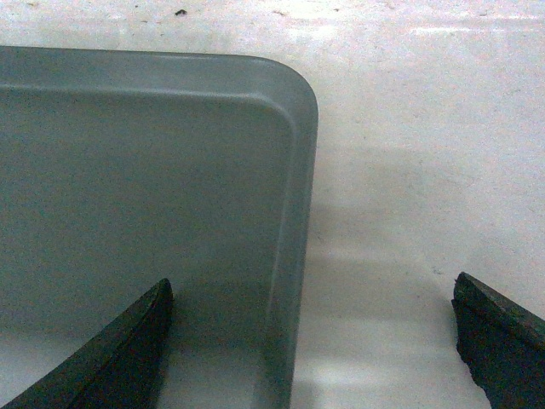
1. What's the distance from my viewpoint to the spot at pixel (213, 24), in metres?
0.183 metres
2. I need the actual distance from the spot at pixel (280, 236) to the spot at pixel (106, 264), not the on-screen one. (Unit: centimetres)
5.8 centimetres
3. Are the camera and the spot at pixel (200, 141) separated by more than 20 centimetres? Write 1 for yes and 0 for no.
0
